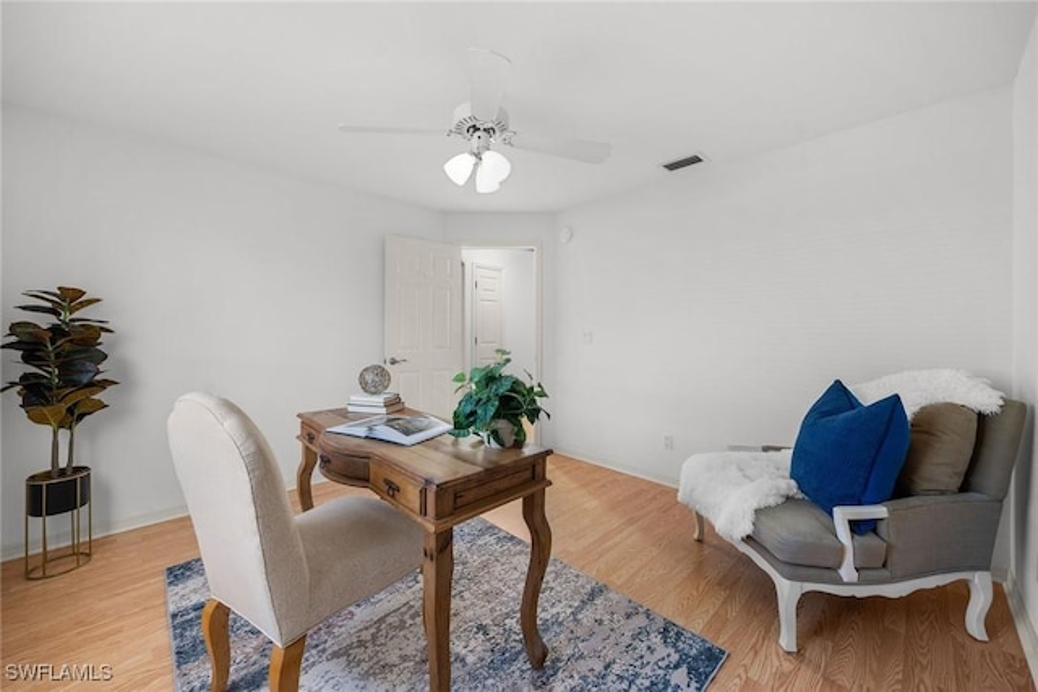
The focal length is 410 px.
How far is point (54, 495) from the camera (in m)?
2.08
